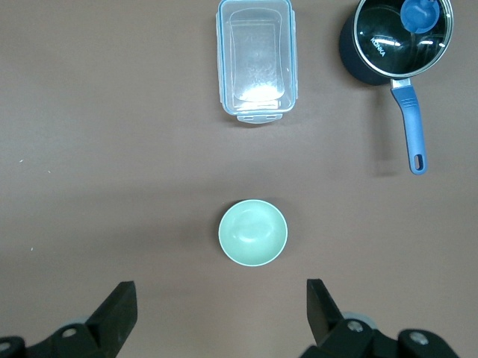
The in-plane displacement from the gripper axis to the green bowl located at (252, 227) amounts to 0.040 metres right and 0.090 metres down.
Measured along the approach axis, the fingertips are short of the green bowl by 0.436 metres.
